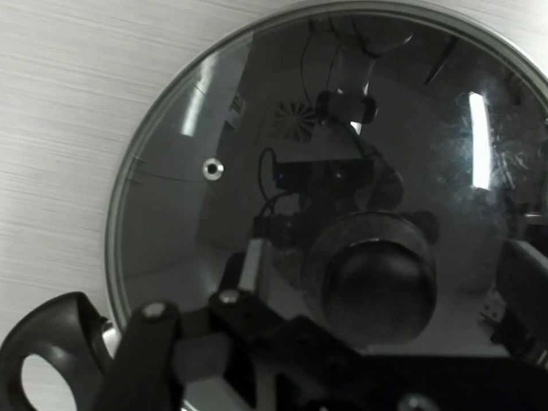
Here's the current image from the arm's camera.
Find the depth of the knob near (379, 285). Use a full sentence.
The estimated depth of the knob near (379, 285) from the camera is 6.4 inches.
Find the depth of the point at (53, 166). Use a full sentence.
The estimated depth of the point at (53, 166) from the camera is 12.8 inches.
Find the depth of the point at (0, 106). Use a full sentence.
The estimated depth of the point at (0, 106) from the camera is 12.5 inches.
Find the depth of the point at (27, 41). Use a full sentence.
The estimated depth of the point at (27, 41) from the camera is 12.1 inches.
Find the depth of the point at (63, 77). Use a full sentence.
The estimated depth of the point at (63, 77) from the camera is 12.3 inches.
